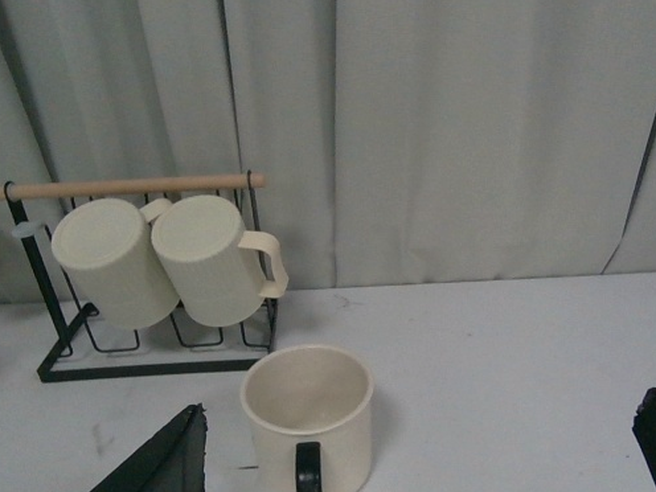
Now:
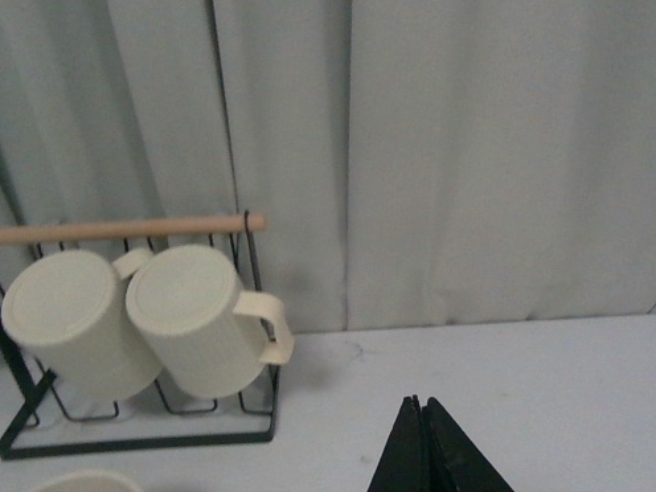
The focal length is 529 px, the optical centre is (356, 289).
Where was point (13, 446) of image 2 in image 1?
[52, 370]
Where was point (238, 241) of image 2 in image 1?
[242, 198]
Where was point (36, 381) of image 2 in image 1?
[69, 321]
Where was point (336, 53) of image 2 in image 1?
[324, 41]
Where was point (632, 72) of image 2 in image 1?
[570, 57]
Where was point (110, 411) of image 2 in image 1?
[132, 345]
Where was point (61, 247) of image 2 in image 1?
[94, 202]
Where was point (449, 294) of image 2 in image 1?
[423, 253]
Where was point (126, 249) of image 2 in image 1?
[147, 201]
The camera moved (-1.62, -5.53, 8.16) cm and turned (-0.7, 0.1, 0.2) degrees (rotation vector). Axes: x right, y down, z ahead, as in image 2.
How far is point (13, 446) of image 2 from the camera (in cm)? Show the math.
Match in image 1: (52, 370)
Lens distortion: small
Corrected for the turn = (52, 370) rotated by (0.7, -0.1, -0.2) degrees = (52, 365)
Shift in y = 365 - 446 = -81 px
Pixels from centre = 365 - 289 = 76 px
Depth = (focal length · move down - pixels from centre · move ahead) / shift = (529 · (-5.53) - 76 · 8.16) / (-81) = (-2925.37 - 620.16) / (-81) = -3545.53 / (-81) = 43.8 cm
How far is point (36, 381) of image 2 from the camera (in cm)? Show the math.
Match in image 1: (69, 321)
Lens distortion: small
Corrected for the turn = (69, 321) rotated by (0.7, -0.1, -0.2) degrees = (68, 316)
Shift in y = 316 - 381 = -65 px
Pixels from centre = 316 - 289 = 27 px
Depth = (focal length · move down - pixels from centre · move ahead) / shift = (529 · (-5.53) - 27 · 8.16) / (-65) = (-2925.37 - 220.32) / (-65) = -3145.69 / (-65) = 48.4 cm
